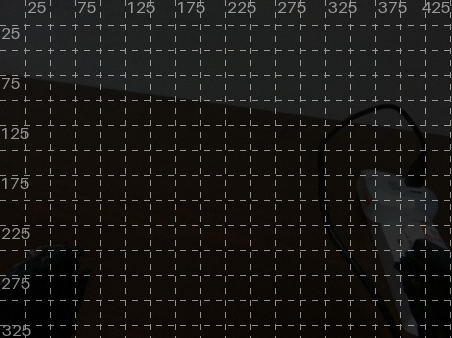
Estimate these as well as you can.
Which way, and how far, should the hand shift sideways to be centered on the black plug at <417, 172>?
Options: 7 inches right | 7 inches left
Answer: 7 inches right
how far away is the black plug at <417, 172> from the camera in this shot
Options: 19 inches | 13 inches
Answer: 13 inches
